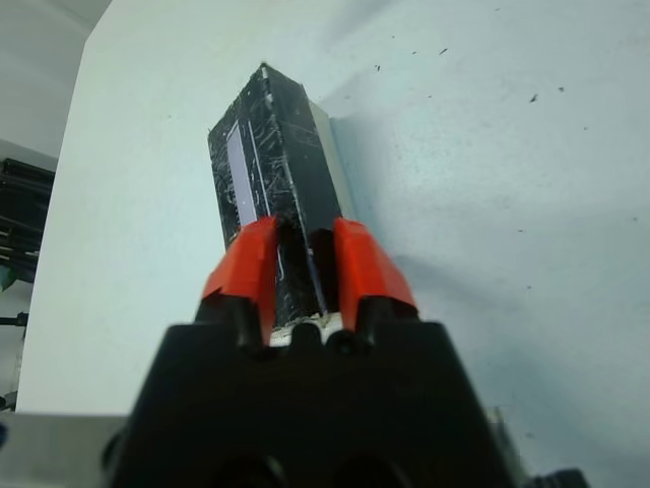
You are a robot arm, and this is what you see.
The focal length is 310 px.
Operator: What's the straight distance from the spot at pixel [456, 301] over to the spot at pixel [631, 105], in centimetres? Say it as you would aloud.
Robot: nine centimetres
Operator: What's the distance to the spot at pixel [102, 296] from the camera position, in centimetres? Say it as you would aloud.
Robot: thirty-five centimetres
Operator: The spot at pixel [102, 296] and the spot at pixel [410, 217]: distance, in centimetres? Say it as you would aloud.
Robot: thirty-six centimetres
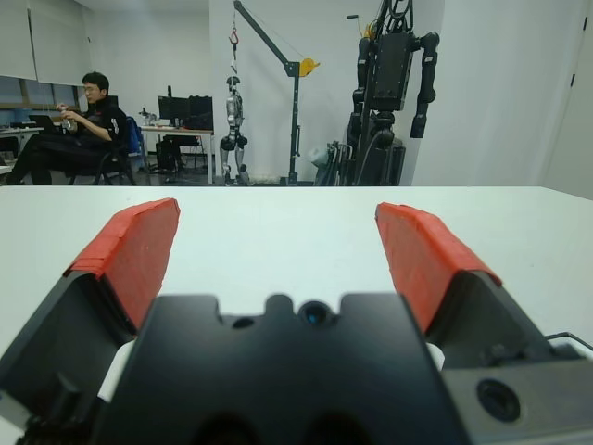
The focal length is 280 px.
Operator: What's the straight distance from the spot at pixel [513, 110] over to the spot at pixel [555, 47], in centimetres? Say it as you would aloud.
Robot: sixty centimetres
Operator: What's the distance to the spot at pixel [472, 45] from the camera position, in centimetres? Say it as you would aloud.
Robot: two hundred twenty-nine centimetres
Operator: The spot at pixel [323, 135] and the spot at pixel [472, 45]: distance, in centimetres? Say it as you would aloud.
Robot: one hundred forty-three centimetres
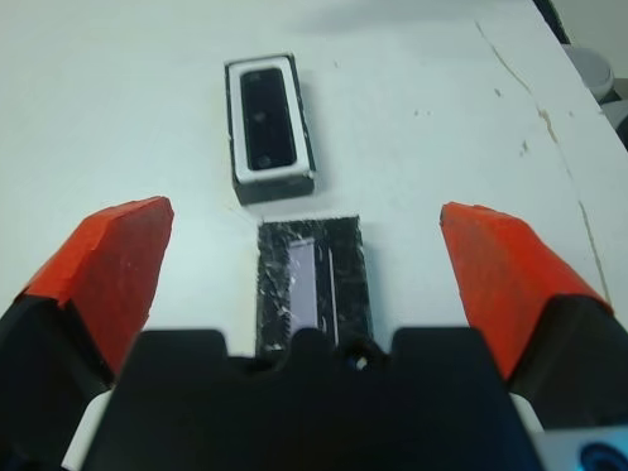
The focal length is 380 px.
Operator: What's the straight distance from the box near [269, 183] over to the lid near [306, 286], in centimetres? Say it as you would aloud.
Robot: eight centimetres
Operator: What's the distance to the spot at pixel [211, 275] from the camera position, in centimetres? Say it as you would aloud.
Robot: twenty-three centimetres
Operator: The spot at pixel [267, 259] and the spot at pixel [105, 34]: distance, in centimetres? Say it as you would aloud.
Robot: thirty-one centimetres
